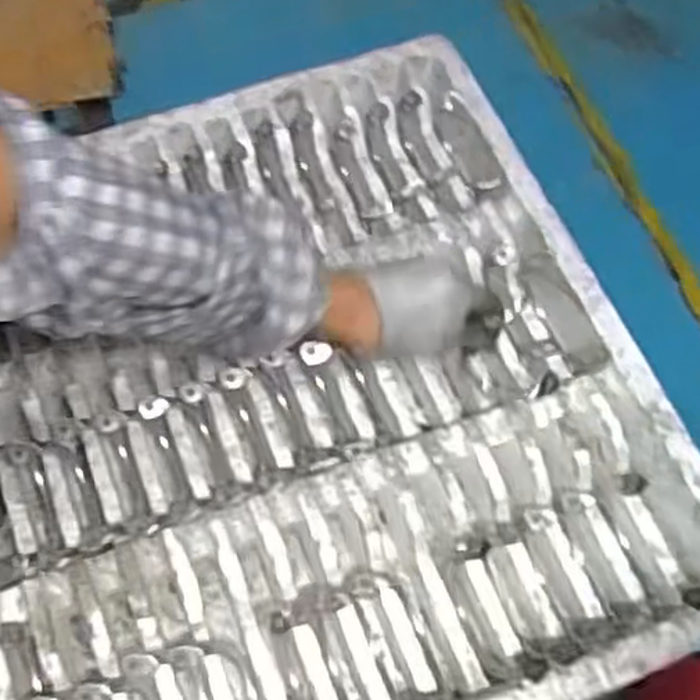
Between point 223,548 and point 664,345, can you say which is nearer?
point 223,548

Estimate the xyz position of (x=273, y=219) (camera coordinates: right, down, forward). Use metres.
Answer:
(-0.045, -0.077, 0.523)

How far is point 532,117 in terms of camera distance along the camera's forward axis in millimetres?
1589

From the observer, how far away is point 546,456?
2.423 feet

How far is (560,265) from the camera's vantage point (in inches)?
30.84

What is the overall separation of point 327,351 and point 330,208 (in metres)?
0.131

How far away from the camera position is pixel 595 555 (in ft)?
2.399

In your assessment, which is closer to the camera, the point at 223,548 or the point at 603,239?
the point at 223,548

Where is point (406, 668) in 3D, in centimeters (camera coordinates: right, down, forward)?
(3.6, 22.2, 67.2)

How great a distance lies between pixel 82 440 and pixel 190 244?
29.3 cm

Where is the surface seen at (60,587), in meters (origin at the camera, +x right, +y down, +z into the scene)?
(-0.206, 0.167, 0.634)

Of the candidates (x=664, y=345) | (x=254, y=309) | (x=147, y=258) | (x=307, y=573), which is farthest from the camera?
(x=664, y=345)

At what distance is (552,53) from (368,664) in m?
1.261

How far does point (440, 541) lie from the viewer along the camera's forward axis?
2.418ft

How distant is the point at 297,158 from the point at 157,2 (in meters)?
0.945

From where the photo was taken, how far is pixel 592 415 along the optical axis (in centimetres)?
74.2

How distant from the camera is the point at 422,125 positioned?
83.4 cm

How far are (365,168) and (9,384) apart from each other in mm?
368

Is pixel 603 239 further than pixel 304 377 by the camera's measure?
Yes

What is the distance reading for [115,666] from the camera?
0.639 meters

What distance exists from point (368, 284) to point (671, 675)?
1.131 feet

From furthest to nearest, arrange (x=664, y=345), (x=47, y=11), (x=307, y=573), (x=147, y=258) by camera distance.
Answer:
(x=664, y=345), (x=47, y=11), (x=307, y=573), (x=147, y=258)

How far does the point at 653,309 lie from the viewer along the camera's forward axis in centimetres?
148.9
